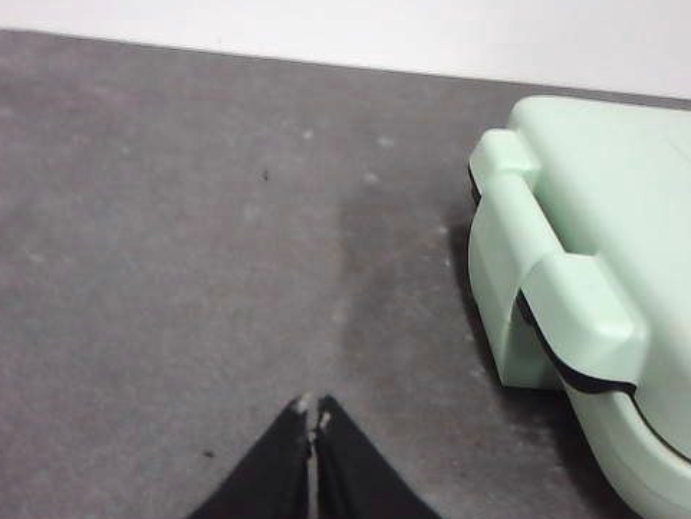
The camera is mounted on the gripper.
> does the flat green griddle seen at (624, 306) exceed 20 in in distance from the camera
no
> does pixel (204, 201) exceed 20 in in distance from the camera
no
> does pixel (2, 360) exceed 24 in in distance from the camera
no
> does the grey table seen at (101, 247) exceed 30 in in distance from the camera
no
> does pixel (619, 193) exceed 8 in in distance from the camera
yes
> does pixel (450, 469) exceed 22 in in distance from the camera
no
